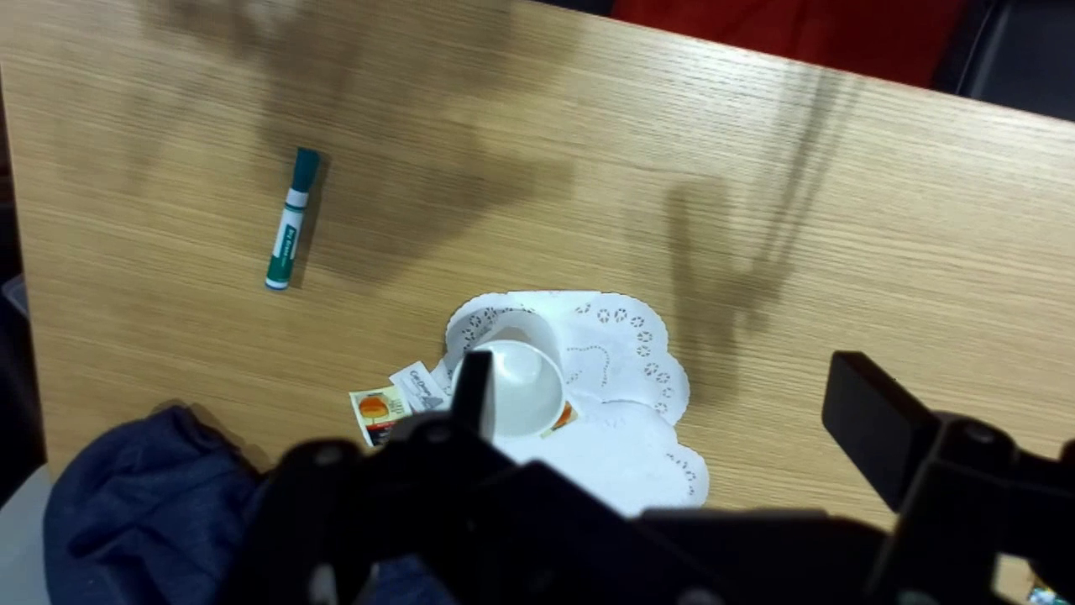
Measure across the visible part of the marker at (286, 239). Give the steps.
Actual size ≈ 13.4 cm
Endpoints: (274, 289), (310, 149)
Size in pixels = sqrt((310 - 274)^2 + (289 - 149)^2) = 145 px
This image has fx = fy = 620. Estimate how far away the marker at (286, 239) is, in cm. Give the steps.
Depth = focal length * actual size / size in pixels = 620 * 13.4 / 145 = 57.3 cm
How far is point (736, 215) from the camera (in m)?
0.542
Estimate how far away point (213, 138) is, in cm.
52.9
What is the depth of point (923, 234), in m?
0.541
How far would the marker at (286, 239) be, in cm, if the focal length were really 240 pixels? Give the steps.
Depth = focal length * actual size / size in pixels = 240 * 13.4 / 145 = 22.2 cm
